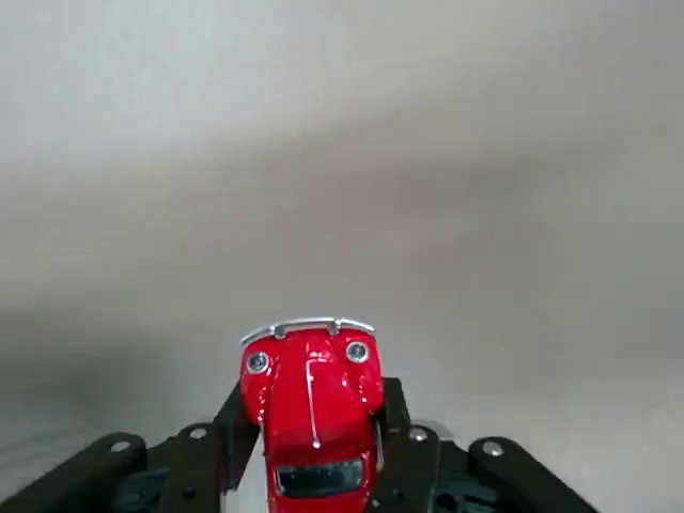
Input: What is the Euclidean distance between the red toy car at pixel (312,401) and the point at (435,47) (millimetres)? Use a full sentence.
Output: The red toy car at pixel (312,401) and the point at (435,47) sit about 218 mm from each other.
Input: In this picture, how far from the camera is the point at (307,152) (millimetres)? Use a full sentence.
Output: Along the camera's viewing axis, the point at (307,152) is 267 mm out.
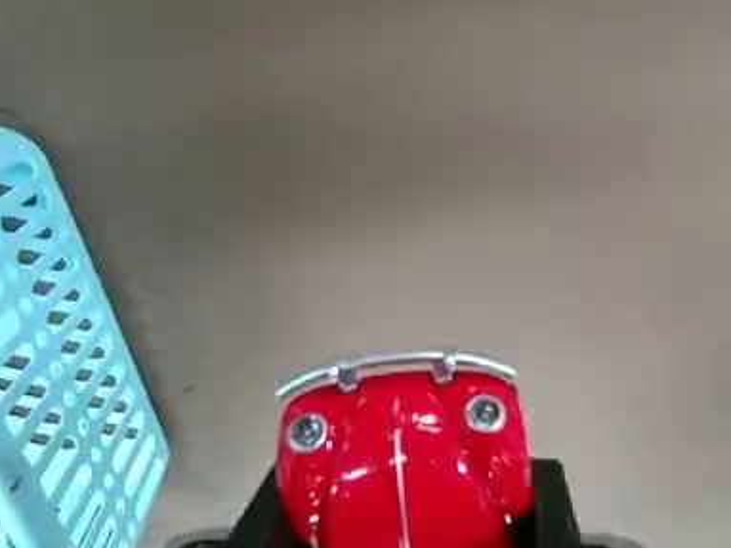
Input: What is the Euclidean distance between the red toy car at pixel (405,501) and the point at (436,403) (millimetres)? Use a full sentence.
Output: The red toy car at pixel (405,501) and the point at (436,403) sit about 17 mm from each other.
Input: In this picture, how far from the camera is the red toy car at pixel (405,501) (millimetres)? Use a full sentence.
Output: Along the camera's viewing axis, the red toy car at pixel (405,501) is 124 mm out.
